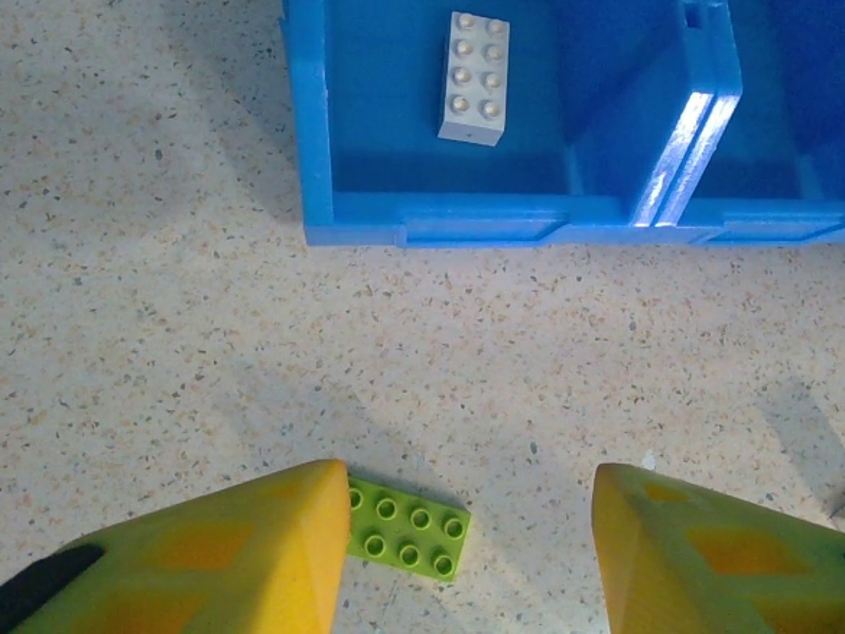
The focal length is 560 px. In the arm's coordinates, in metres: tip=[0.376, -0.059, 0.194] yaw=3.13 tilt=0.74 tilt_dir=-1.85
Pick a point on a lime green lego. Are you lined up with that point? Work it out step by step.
Lime green lego: at (406, 532)
Where the gripper would land if it went straight down: (380, 445)
Offset right in the image ≈ 0.012 m
Offset up in the image ≈ -0.038 m
Image right, in the arm's axes = (cos(yaw), sin(yaw)) = (cos(3.13), sin(3.13)) = (-1.000, 0.012)
Image up, in the arm's axes = (-sin(yaw), cos(yaw)) = (-0.012, -1.000)
Move = offset right × image right + offset up × image up = 0.012 × (-1.000, 0.012) + (-0.038) × (-0.012, -1.000) = (-0.012, 0.038) m
New position = tip + move = (0.376, -0.059) + (-0.012, 0.038) = (0.364, -0.021) m
Length of the move = √((-0.012)² + 0.038²) = 0.040 m
Lined up (within 0.02 m)? 0.040 ≥ 0.02, so no
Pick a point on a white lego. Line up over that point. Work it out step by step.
White lego: at (473, 117)
Where the gripper would land if it went straight down: (380, 445)
Offset right in the image ≈ 0.037 m
Offset up in the image ≈ 0.159 m
Image right, in the arm's axes = (cos(yaw), sin(yaw)) = (cos(3.13), sin(3.13)) = (-1.000, 0.012)
Image up, in the arm's axes = (-sin(yaw), cos(yaw)) = (-0.012, -1.000)
Move = offset right × image right + offset up × image up = 0.037 × (-1.000, 0.012) + 0.159 × (-0.012, -1.000) = (-0.039, -0.159) m
New position = tip + move = (0.376, -0.059) + (-0.039, -0.159) = (0.337, -0.218) m
Length of the move = √((-0.039)² + (-0.159)²) = 0.164 m
Lined up to begin with (within 0.02 m)? 0.164 ≥ 0.02, so no
